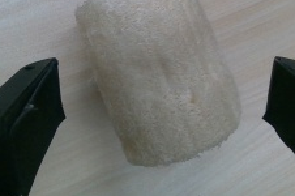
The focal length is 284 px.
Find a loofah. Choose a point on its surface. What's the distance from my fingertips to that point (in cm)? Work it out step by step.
Where the fingertips would meet: pixel (161, 75), depth: about 11.4 cm
Loofah: pixel (161, 73), depth: about 11.6 cm
Forward = object depth - fingertip depth = 11.6 - 11.4 = 0.2 cm
Right of the fingertips: about 0.0 cm
Down from the fingertips: about 0.0 cm
Straight-line distance = sqrt(forward^2 + right^2 + down^2) = sqrt(0.2^2 + 0.0^2 + 0.0^2) = 0.2 cm
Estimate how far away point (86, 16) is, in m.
0.119
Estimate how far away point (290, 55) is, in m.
0.199
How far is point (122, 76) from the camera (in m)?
0.118
